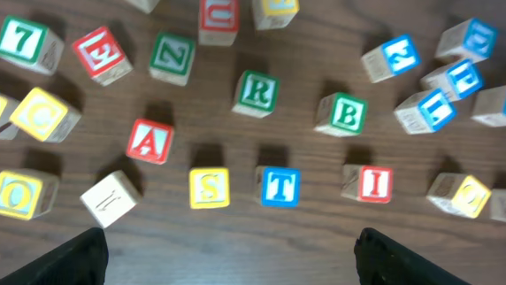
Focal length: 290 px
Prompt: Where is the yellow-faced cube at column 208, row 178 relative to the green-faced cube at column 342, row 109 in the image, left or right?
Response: left

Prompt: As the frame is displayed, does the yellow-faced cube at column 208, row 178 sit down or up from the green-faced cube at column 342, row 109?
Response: down

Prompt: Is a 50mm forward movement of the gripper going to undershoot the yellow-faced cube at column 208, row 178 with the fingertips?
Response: yes

